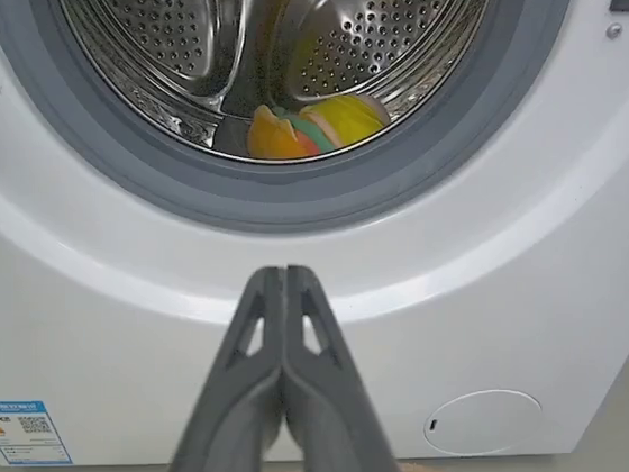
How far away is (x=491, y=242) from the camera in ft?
1.39

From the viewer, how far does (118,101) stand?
42.8cm

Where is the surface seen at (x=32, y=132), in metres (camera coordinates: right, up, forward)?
(-0.188, 0.069, 0.359)

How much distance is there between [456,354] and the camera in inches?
18.64

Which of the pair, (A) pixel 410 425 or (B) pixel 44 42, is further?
(A) pixel 410 425

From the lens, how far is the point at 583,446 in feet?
2.03

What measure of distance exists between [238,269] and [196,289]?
4.0 cm

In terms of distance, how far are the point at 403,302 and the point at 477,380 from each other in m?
0.12

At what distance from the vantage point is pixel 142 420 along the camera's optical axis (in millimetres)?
514

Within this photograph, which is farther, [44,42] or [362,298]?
[362,298]

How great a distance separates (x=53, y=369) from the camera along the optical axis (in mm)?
465

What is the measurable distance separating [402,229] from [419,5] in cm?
39.9

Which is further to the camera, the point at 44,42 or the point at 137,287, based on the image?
the point at 137,287

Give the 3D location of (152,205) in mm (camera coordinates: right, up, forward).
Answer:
(-119, 22, 398)

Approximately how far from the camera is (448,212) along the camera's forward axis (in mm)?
411

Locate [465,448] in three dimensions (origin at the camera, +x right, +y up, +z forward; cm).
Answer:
(15.5, -22.1, 56.7)

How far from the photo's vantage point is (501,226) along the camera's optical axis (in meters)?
0.42

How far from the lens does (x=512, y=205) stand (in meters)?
0.41

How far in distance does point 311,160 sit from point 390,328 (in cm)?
15.8

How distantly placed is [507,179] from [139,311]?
0.29 metres

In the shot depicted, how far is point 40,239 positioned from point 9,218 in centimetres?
2.6
